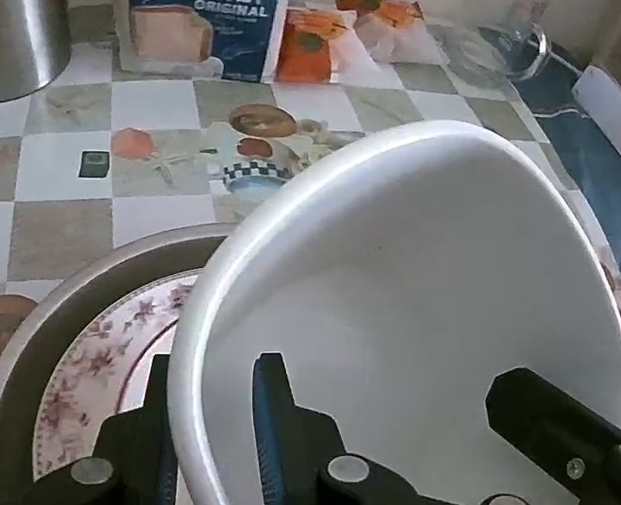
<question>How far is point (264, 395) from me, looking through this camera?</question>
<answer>I'd say 10.1 cm.</answer>
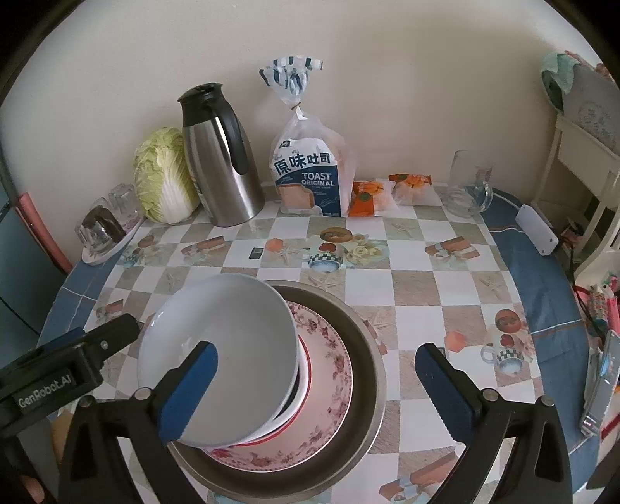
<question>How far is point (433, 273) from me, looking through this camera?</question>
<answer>I'd say 32.3 cm.</answer>
